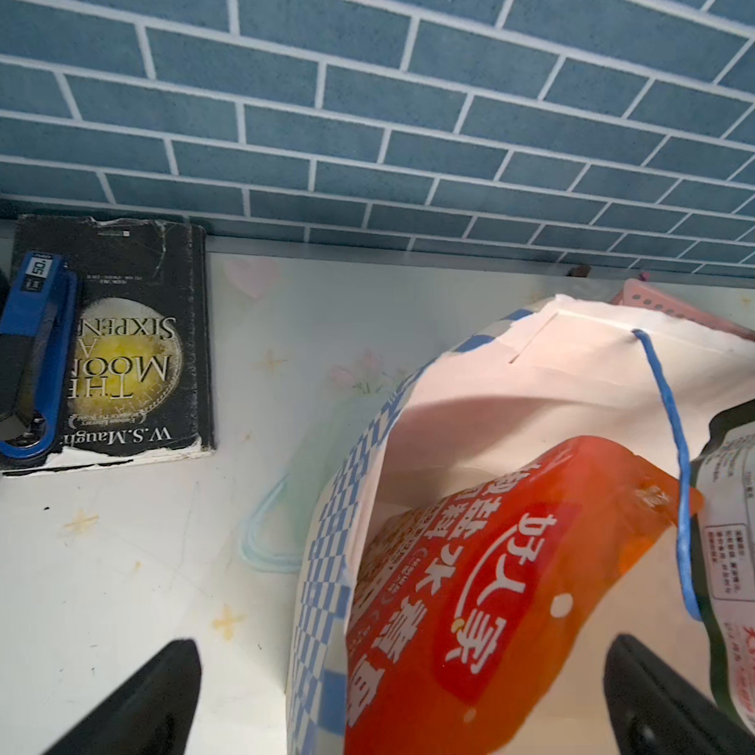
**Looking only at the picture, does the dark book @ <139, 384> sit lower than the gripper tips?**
no

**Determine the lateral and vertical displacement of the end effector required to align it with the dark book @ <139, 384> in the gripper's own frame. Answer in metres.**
left by 0.217m / down by 0.057m

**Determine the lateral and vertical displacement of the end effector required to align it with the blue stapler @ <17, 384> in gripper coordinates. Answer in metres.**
left by 0.255m / down by 0.027m

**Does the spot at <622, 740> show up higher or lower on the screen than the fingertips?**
lower

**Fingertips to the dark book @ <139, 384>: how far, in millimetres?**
around 343mm

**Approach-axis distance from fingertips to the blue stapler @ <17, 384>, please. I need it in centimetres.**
around 19.6cm

